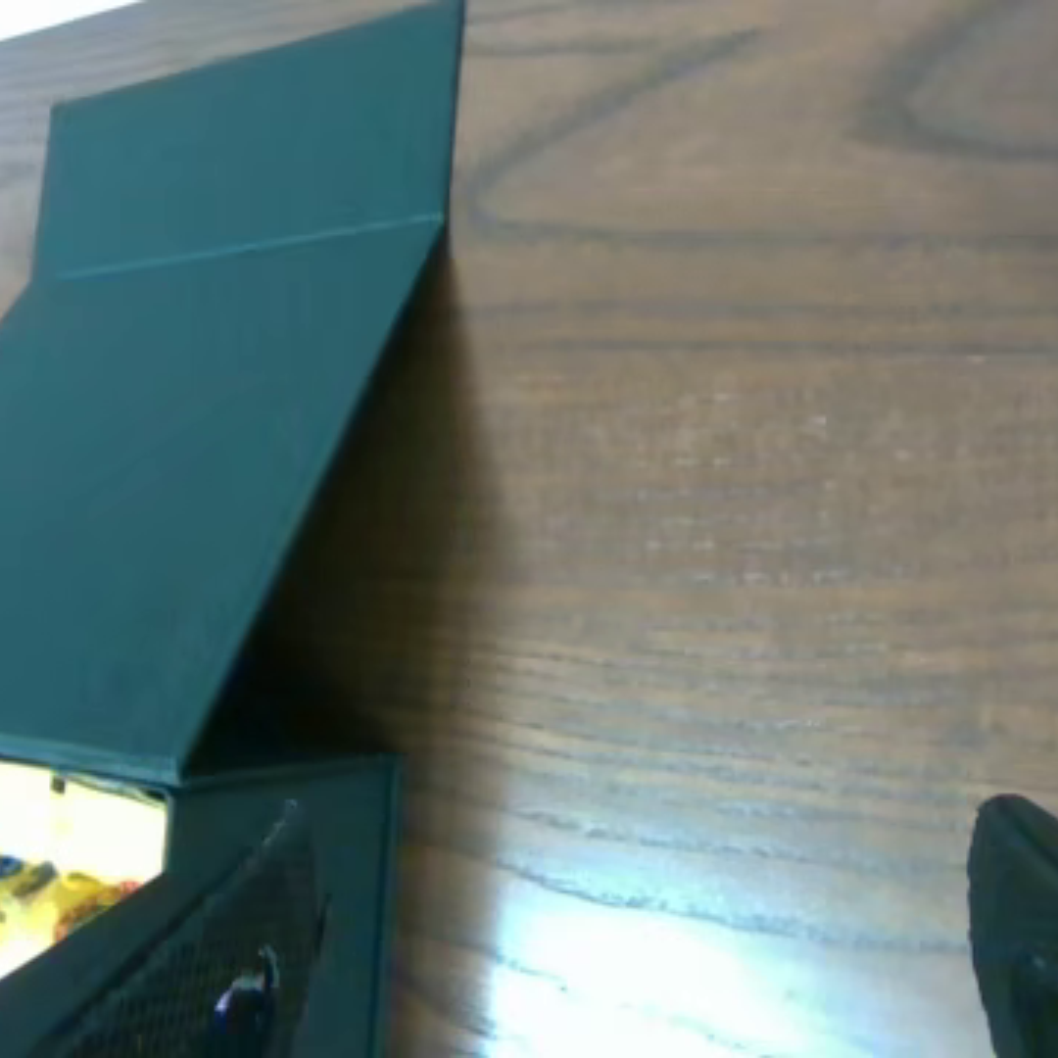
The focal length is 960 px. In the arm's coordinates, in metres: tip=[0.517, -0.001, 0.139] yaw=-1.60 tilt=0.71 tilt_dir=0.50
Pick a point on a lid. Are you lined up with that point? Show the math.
Lid: pixel (13, 621)
Where the gripper would land if lowered vertically: (876, 765)
Error right in the picture ~ -0.218 m
Error up in the picture ~ 0.034 m
Picture right, in the arm's axes = (cos(yaw), sin(yaw)) = (cos(-1.60), sin(-1.60)) = (-0.029, -1.000)
Picture up, in the arm's axes = (-sin(yaw), cos(yaw)) = (1.000, -0.029)
Move = error right * picture right + error up * picture up = -0.218 * (-0.029, -1.000) + 0.034 * (1.000, -0.029) = (0.040, 0.217) m
Target = tip + move = (0.517, -0.001) + (0.040, 0.217) = (0.557, 0.216) m
Distance to move = sqrt(0.040**2 + 0.217**2) = 0.221 m
Lined up (within 0.02 m)? 0.221 >= 0.02, so no
